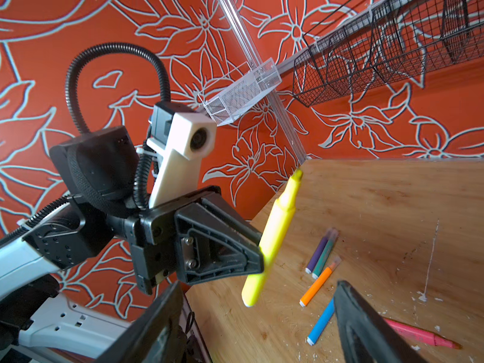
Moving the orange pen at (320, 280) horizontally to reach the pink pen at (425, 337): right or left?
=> right
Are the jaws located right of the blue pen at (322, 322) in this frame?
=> no
